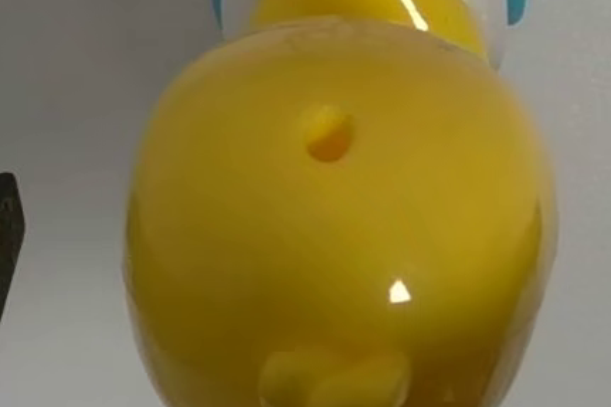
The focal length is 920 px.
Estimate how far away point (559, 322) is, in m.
0.212
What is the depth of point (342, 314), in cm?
7.8
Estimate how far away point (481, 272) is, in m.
0.082
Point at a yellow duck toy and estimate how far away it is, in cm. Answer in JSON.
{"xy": [343, 189], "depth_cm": 8.0}
